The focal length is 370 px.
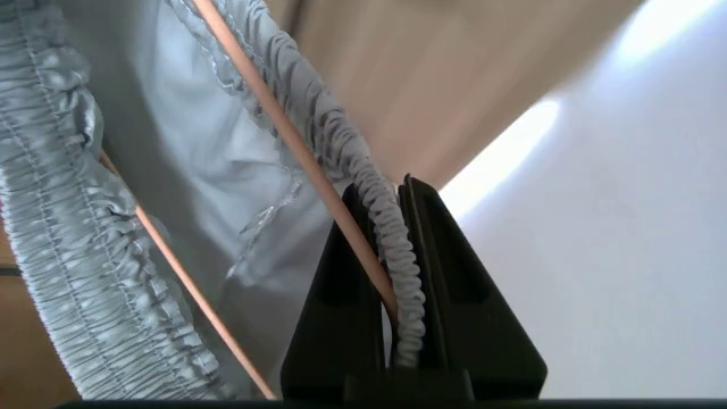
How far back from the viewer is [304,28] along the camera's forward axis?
2.952 feet

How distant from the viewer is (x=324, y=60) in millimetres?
1000
